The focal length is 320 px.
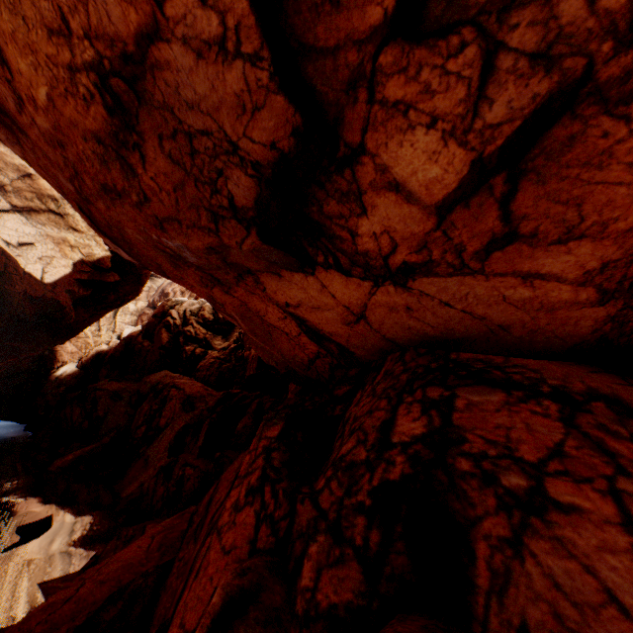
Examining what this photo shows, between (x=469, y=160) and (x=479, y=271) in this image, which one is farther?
(x=479, y=271)

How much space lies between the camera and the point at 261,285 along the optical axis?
891 centimetres

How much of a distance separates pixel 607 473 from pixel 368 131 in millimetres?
4979

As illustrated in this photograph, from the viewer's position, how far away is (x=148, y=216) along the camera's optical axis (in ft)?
25.5

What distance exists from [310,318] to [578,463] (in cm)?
652

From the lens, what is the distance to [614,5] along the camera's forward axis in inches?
121

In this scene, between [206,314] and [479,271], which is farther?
[206,314]

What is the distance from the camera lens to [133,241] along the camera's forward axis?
918cm

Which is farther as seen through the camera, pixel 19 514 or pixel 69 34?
pixel 19 514

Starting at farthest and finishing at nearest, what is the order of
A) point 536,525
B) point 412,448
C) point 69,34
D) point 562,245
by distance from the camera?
point 69,34
point 562,245
point 412,448
point 536,525

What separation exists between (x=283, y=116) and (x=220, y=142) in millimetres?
1412

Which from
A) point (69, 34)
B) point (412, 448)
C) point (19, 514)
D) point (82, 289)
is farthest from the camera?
point (82, 289)

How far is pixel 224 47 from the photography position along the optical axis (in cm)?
435

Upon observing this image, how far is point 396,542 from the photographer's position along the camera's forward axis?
11.3ft

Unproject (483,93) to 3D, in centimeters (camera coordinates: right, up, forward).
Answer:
(199, 267, 378)

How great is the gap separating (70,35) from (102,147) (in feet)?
6.32

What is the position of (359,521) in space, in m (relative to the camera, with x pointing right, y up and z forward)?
(0.50, -2.38, 3.67)

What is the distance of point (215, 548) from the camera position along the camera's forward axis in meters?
5.11

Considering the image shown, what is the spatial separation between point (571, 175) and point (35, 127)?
424 inches

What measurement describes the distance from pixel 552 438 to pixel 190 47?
278 inches

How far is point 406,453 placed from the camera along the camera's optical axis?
158 inches

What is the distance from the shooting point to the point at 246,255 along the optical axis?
7.53 m

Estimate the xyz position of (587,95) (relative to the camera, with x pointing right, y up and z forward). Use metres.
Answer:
(3.03, 2.48, 3.55)
